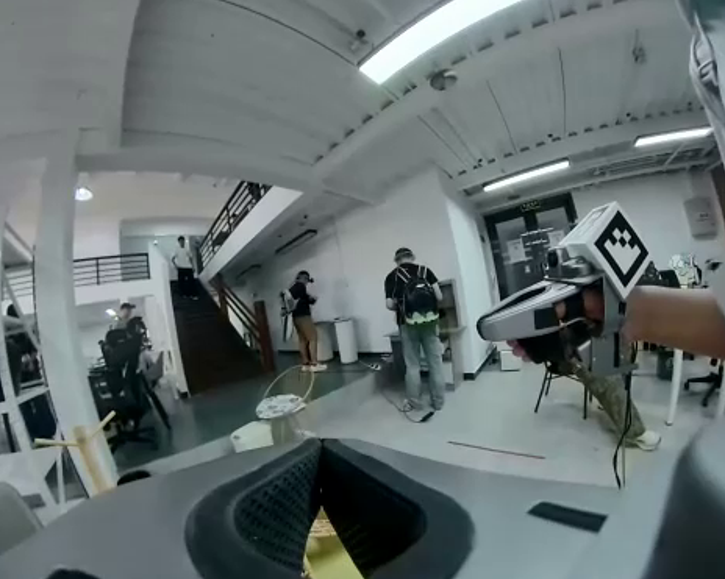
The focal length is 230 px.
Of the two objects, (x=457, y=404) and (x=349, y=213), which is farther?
(x=349, y=213)

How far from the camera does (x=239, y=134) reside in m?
1.820

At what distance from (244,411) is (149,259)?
6.137 metres

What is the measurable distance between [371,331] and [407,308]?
168.9 cm

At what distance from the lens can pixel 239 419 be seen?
5.949 ft

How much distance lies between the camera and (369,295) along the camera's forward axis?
151.80 inches

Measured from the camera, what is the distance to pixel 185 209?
573.9cm

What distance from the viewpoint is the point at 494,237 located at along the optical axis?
16.603 ft

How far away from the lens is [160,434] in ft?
4.616

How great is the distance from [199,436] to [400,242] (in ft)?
11.080

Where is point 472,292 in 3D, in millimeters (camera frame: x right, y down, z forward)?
(1533, 19, 3250)

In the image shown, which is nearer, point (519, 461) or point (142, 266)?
point (519, 461)

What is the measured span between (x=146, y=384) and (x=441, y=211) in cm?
392.0

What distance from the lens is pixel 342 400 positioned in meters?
2.485

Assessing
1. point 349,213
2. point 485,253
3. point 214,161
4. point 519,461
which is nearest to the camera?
point 519,461

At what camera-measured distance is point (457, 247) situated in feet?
10.044

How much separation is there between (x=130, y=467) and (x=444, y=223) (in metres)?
4.066

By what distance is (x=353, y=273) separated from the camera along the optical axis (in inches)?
157.36

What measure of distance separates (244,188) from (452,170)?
12.150ft

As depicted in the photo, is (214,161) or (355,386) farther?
(355,386)

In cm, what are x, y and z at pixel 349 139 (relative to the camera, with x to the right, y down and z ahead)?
(-9.0, -155.2, 229.0)

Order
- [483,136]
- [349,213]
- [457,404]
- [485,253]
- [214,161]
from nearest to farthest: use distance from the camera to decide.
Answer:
[214,161] → [457,404] → [483,136] → [349,213] → [485,253]

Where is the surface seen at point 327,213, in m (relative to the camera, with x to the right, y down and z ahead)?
(-0.587, -1.356, 4.088)
